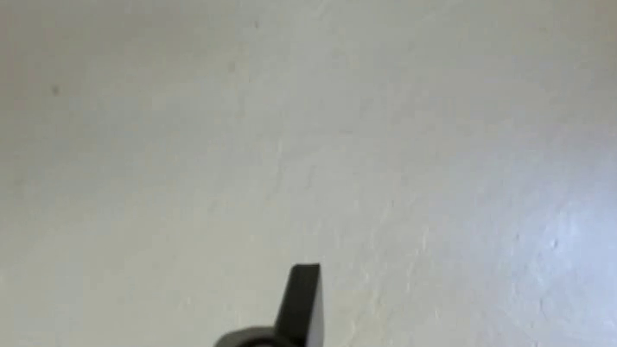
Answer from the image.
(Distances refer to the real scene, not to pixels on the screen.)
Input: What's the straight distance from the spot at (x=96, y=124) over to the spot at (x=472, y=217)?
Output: The distance of the spot at (x=96, y=124) from the spot at (x=472, y=217) is about 25.8 cm.
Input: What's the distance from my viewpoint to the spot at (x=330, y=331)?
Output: Along the camera's viewing axis, the spot at (x=330, y=331) is 39.5 cm out.
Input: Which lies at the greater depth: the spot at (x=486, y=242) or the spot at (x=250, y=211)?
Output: Out of the spot at (x=486, y=242) and the spot at (x=250, y=211), the one further from the camera is the spot at (x=486, y=242).
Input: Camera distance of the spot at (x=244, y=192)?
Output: The distance between the lens and the spot at (x=244, y=192) is 34.4 cm.
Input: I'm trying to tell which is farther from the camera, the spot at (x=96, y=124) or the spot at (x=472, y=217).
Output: Comparing how far the spot at (x=96, y=124) and the spot at (x=472, y=217) are from the camera, the farther is the spot at (x=472, y=217).
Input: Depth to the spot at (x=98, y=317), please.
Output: In this image, the depth of the spot at (x=98, y=317) is roughly 31.9 cm.
